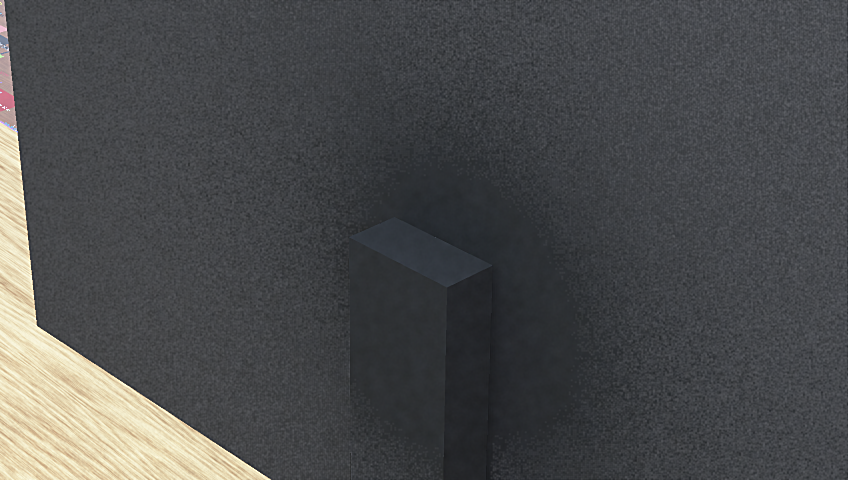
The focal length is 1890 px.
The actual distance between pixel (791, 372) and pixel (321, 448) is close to 11in.
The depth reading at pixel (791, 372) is 25in.
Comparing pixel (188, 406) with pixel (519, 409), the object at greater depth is pixel (188, 406).
